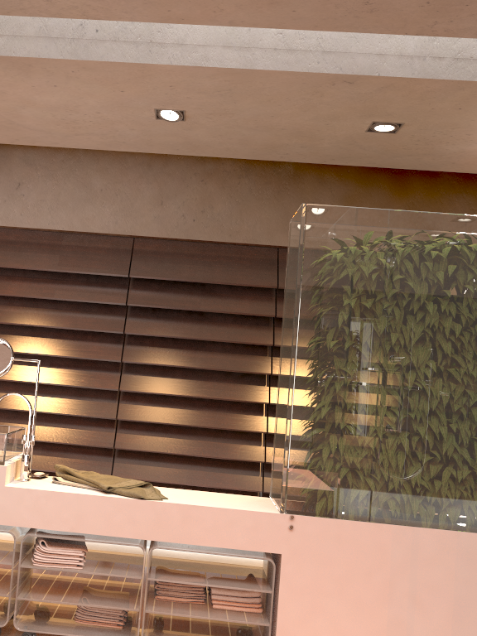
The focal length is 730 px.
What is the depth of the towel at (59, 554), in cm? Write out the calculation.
Edges: (33, 551), (85, 555)
Real size ~ 21.3 cm
Size in pixels = sqrt((85 - 33)**2 + (555 - 551)**2) = 52 px
Distance from the camera = focal length * real size / size in pixels = 730 * 21.3 / 52 = 299.0 cm
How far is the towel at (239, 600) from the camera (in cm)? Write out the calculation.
Edges: (210, 597), (261, 603)
Real size ~ 20.9 cm
Size in pixels = sqrt((261 - 210)**2 + (603 - 597)**2) = 51 px
Distance from the camera = focal length * real size / size in pixels = 730 * 20.9 / 51 = 299.2 cm
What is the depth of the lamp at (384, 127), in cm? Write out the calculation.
Edges: (368, 126), (400, 129)
Real size ~ 16.8 cm
Size in pixels = sqrt((400 - 368)**2 + (129 - 126)**2) = 32 px
Distance from the camera = focal length * real size / size in pixels = 730 * 16.8 / 32 = 383.2 cm
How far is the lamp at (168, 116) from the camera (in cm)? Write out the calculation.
Edges: (155, 115), (184, 115)
Real size ~ 15.8 cm
Size in pixels = 184 - 155 = 29 px
Distance from the camera = focal length * real size / size in pixels = 730 * 15.8 / 29 = 397.7 cm
